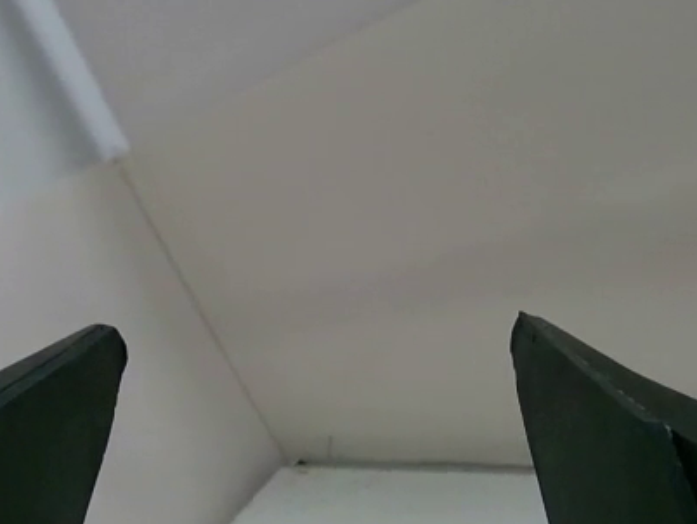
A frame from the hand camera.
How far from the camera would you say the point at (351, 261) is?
About 881 millimetres.
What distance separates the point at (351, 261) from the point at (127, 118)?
About 409 millimetres.
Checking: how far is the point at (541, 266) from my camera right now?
About 741 millimetres.
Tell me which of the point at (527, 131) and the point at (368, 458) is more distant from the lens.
The point at (368, 458).
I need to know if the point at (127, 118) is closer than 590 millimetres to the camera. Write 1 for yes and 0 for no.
0
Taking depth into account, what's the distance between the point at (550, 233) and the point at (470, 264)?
About 105 millimetres.
